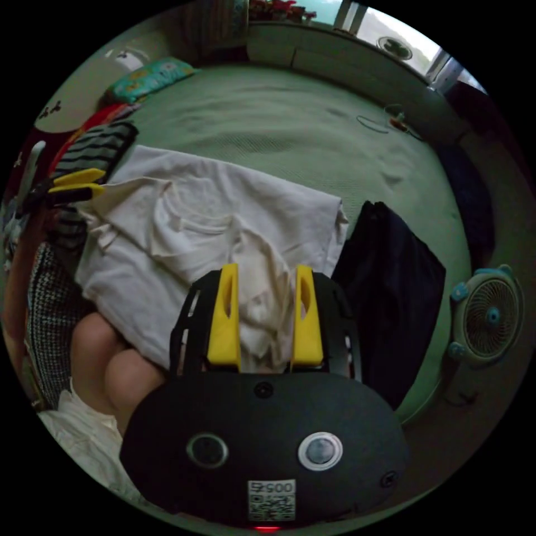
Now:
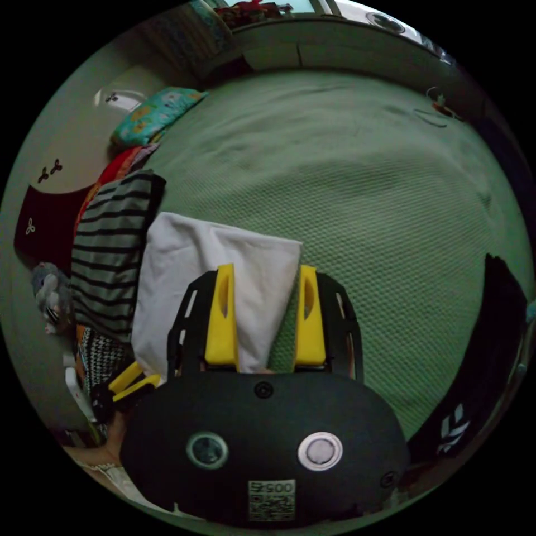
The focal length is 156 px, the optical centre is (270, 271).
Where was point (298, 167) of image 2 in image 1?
[224, 134]
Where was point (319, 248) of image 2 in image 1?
[216, 175]
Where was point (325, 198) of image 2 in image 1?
[231, 151]
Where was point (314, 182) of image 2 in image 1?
[229, 143]
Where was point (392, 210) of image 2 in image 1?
[273, 160]
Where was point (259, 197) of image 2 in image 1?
[194, 147]
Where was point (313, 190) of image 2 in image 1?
[226, 147]
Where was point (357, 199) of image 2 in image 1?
[251, 153]
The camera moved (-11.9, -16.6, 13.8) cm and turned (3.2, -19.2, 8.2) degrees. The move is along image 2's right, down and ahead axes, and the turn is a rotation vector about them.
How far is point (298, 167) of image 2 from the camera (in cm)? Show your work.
Match in image 1: (224, 134)
Lens distortion: too large to triangulate
Depth ≈ 26.0 cm
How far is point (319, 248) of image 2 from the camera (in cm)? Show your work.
Match in image 1: (216, 175)
Lens distortion: too large to triangulate
Depth ≈ 22.7 cm
